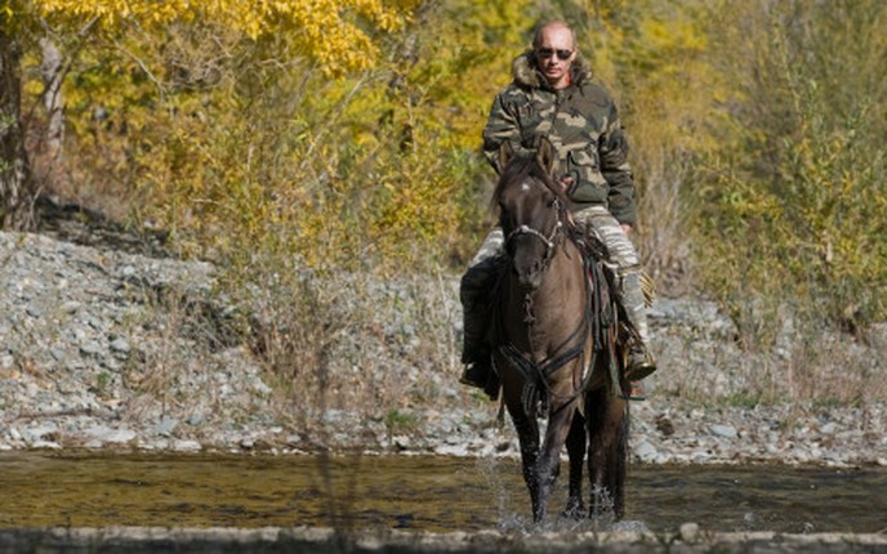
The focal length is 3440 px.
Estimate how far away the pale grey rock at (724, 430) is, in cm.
3034.4
